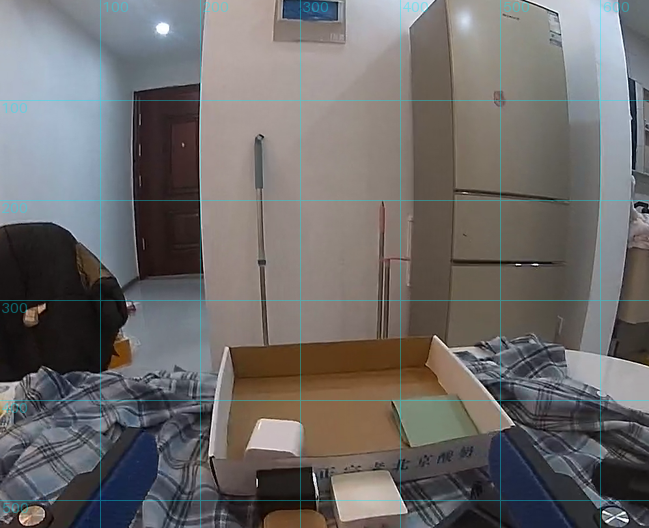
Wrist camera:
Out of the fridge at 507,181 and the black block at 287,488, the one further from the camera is the fridge.
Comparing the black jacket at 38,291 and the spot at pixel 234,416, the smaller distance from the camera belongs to the spot at pixel 234,416.
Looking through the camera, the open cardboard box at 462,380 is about 37 cm away.
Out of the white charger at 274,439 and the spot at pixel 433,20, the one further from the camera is the spot at pixel 433,20.
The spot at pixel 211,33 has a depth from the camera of 155 cm.
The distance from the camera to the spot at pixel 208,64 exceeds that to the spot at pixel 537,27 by 37 cm.
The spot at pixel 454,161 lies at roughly 131 cm from the camera.
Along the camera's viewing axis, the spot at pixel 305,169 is 170 cm out.
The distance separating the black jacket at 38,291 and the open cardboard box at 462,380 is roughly 137 cm.
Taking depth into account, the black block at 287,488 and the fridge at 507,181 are 135 cm apart.
